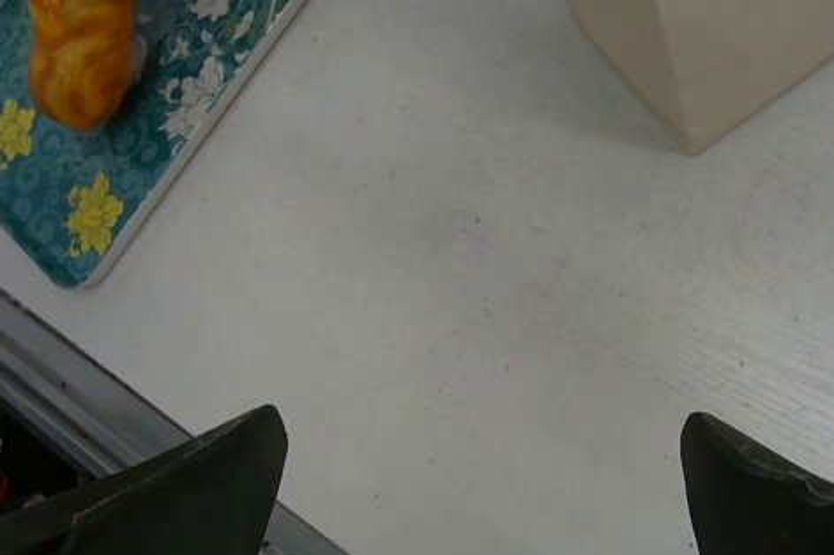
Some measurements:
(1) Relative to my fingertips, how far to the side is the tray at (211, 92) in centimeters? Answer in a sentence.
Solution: The sideways correction needed to align the end effector with the tray is 20.4 cm left.
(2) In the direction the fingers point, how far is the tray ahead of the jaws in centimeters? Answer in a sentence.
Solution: Counting only the direction the gripper points, the tray is ahead of the jaw tips by 35.9 cm.
